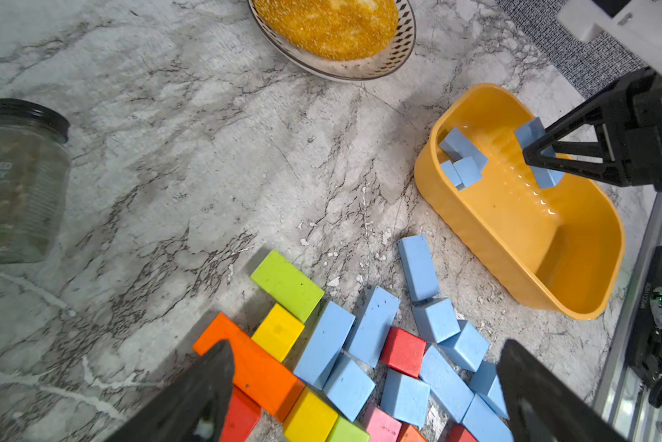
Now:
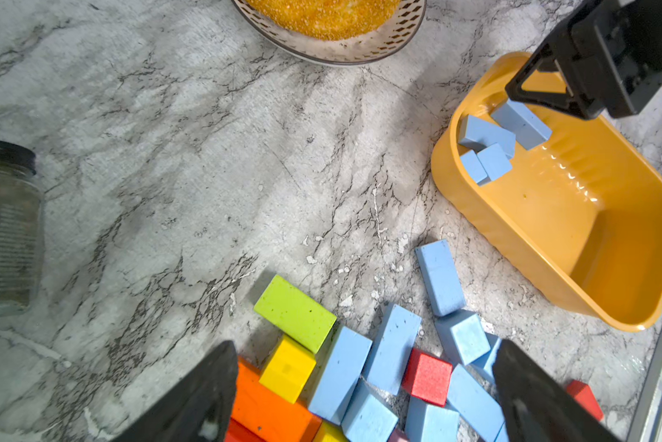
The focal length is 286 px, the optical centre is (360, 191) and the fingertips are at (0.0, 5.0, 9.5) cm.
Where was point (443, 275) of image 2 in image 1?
[421, 265]
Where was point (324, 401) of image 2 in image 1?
[308, 367]
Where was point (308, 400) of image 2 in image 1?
[293, 365]
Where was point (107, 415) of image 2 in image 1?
[103, 365]
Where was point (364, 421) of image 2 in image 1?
[344, 383]
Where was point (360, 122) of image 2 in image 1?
[354, 130]
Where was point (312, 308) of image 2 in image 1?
[303, 282]
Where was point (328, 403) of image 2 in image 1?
[312, 370]
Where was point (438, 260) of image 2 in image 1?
[417, 251]
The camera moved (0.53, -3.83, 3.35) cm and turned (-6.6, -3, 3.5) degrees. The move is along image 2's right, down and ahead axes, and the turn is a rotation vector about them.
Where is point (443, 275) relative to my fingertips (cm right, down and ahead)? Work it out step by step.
Same point in image 1: (421, 265)
Lens distortion: small
Corrected for the turn = (421, 265) rotated by (6.6, 3, -3.5) degrees = (439, 227)
Shift in y = 227 - 275 = -48 px
Pixels from centre = 227 - 191 = 36 px
Depth = (focal length × move down - pixels from centre × move ahead) / shift = (286 × (-3.83) - 36 × 3.35) / (-48) = (-1095.38 - 120.6) / (-48) = -1215.98 / (-48) = 25.3 cm
Right of the camera ≈ 7.4 cm
Down from the camera ≈ 7.0 cm
Offset = (right, down, depth) - fingertips = (7.4, 7.0, 25.3) - (0.0, 5.0, 9.5) = (7.4, 2.0, 15.8) cm
Would the fingertips close on that exact spot? no
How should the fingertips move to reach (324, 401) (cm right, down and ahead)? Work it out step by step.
Same point in image 1: (308, 367)
Lens distortion: small
Corrected for the turn = (308, 367) rotated by (6.6, 3, -3.5) degrees = (335, 326)
Shift in y = 326 - 401 = -75 px
Pixels from centre = 326 - 191 = 135 px
Depth = (focal length × move down - pixels from centre × move ahead) / shift = (286 × (-3.83) - 135 × 3.35) / (-75) = (-1095.38 - 452.25) / (-75) = -1547.63 / (-75) = 20.6 cm
Right of the camera ≈ -2.6 cm
Down from the camera ≈ 14.2 cm
Offset = (right, down, depth) - fingertips = (-2.6, 14.2, 20.6) - (0.0, 5.0, 9.5) = (-2.6, 9.2, 11.1) cm
Would the fingertips close on that exact spot? no
